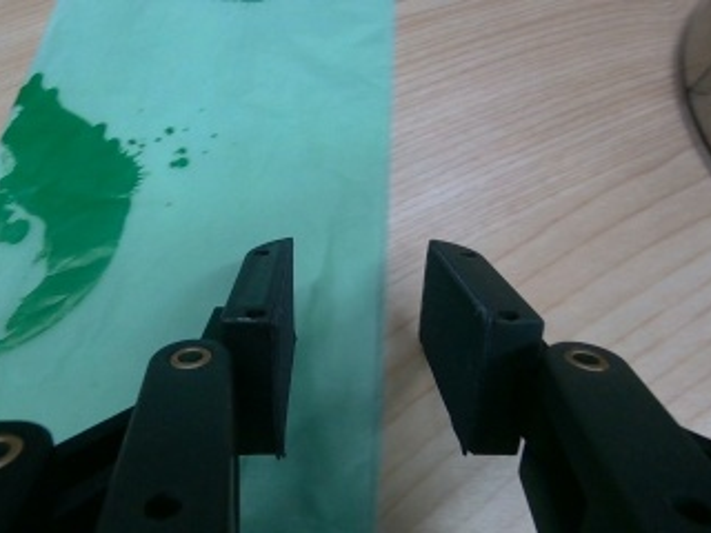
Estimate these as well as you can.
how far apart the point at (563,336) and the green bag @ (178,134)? 0.110m
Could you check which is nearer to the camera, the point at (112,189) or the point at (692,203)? the point at (112,189)
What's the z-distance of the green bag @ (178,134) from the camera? 0.127m
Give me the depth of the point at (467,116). 0.141m
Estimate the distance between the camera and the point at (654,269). 0.128m
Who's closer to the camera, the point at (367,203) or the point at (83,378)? the point at (83,378)
